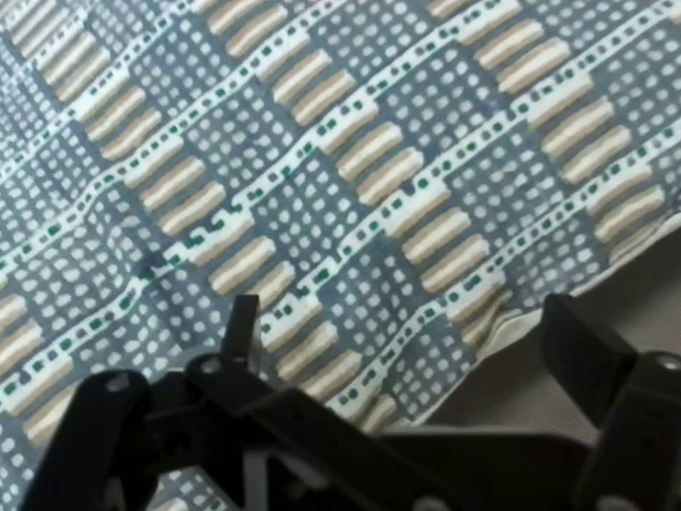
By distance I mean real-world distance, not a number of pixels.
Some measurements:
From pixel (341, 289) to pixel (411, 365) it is 46 millimetres.
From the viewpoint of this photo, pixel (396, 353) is 232 millimetres away.
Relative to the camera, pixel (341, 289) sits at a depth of 230 millimetres.
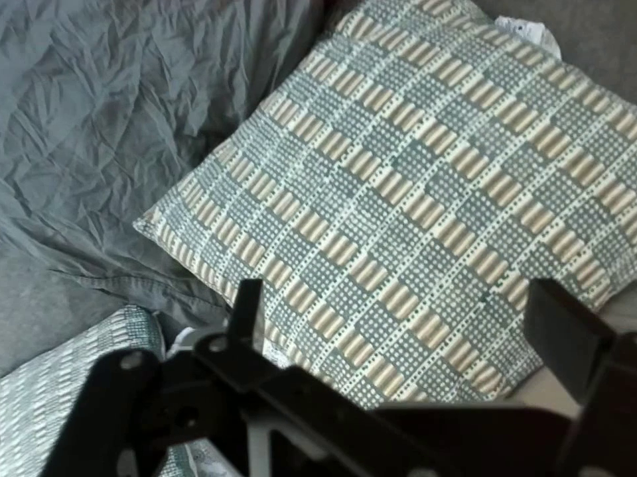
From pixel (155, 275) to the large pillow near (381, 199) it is 457 millimetres.
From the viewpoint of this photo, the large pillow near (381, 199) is 485 millimetres away.
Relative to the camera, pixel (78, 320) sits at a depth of 904 millimetres.
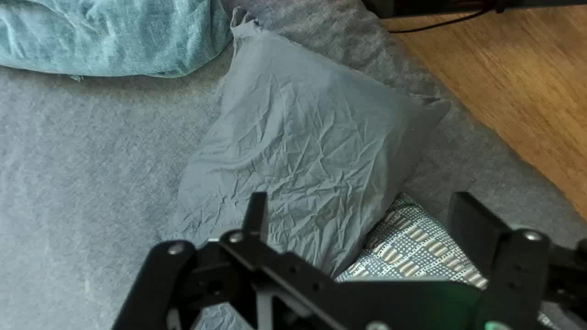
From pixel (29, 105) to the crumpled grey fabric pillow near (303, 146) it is 706 millimetres.
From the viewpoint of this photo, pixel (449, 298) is 90 millimetres away.
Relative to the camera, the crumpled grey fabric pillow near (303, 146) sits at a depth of 598 millimetres.
